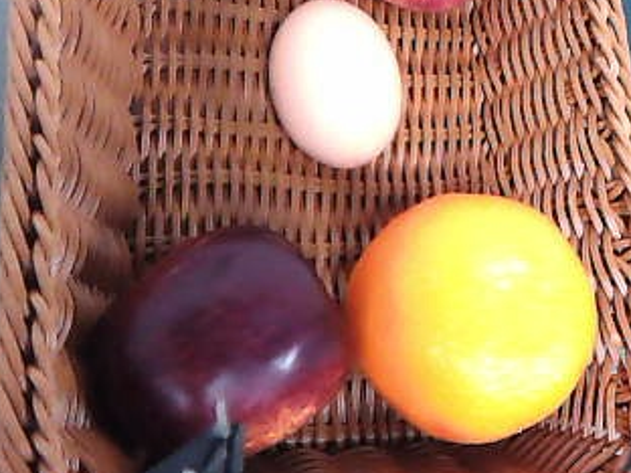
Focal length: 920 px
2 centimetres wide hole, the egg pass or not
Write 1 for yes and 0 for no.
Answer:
0
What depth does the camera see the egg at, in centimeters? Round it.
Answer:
About 30 centimetres.
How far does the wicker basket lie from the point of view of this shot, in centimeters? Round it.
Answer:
30 centimetres from the camera.
